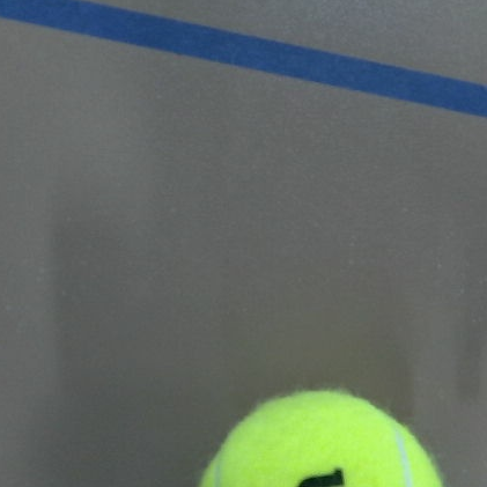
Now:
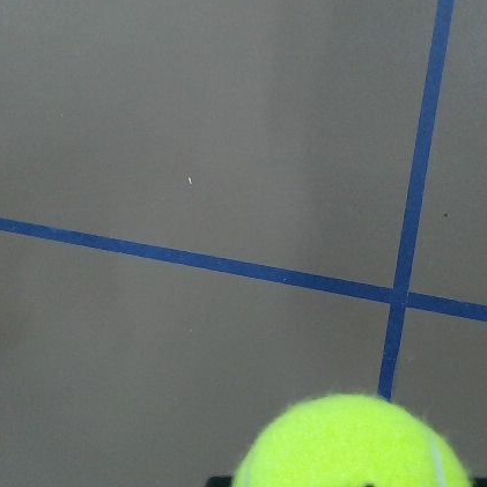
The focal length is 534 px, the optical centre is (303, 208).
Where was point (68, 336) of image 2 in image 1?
out of view
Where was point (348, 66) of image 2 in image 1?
out of view
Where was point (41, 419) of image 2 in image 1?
out of view
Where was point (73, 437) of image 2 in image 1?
out of view
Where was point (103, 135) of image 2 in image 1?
out of view
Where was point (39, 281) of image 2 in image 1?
out of view
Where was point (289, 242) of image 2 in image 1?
out of view
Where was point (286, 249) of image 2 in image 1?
out of view
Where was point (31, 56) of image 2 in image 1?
out of view
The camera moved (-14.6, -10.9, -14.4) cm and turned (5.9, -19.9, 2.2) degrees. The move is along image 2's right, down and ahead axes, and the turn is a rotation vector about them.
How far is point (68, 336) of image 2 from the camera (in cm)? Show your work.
Match in image 1: out of view, so can't triangulate
Depth by eye ≈ 41.1 cm
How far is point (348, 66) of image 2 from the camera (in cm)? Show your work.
Match in image 1: out of view, so can't triangulate
Depth by eye ≈ 35.9 cm
